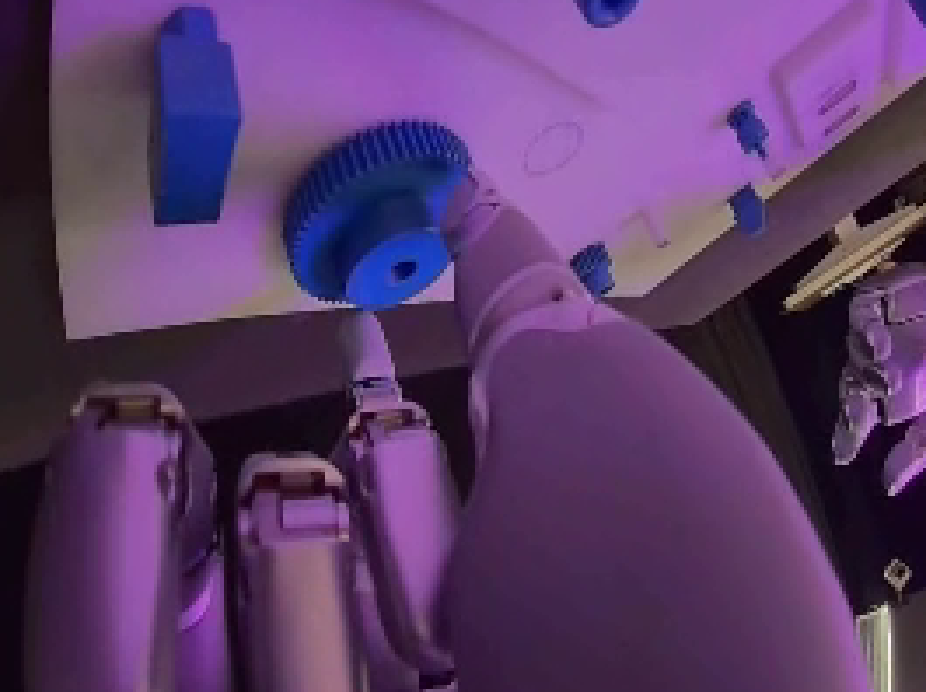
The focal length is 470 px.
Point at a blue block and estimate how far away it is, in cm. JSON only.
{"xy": [193, 113], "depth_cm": 5.7}
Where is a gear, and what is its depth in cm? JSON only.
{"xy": [379, 218], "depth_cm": 11.8}
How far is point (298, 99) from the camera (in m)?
0.09
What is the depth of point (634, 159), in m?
0.18
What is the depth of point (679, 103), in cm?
15.9
